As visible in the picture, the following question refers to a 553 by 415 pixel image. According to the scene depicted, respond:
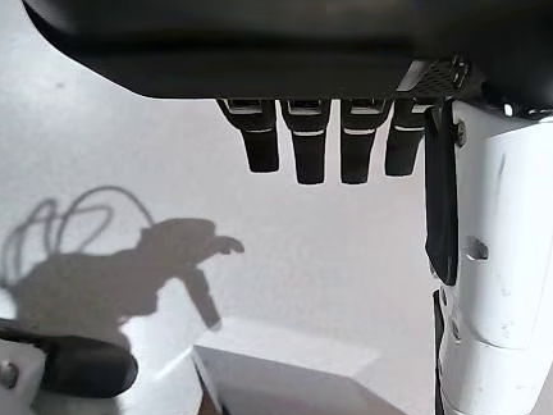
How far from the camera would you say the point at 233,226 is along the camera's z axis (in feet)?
1.971

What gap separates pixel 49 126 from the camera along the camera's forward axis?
1.909 ft

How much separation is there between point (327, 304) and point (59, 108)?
443 millimetres

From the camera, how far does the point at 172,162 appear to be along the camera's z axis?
1.964 ft

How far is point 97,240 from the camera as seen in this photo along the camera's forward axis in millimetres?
564

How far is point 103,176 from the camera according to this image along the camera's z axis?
22.88 inches

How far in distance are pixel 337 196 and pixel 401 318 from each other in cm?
21.4

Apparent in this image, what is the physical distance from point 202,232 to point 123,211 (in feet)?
0.334

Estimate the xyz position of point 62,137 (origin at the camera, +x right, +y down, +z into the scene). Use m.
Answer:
(-0.271, -0.089, 0.582)

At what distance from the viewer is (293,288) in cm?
60.1

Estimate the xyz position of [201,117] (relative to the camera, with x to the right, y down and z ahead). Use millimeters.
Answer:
(-104, -128, 614)

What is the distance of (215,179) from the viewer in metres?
0.606

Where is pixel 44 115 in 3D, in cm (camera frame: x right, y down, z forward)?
(-29.3, -11.7, 58.3)

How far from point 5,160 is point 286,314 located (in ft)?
1.321

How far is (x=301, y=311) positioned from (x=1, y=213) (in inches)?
15.41

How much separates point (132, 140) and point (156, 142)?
0.030m

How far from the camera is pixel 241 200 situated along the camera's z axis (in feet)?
1.996

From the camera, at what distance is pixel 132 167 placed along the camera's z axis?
0.589 m
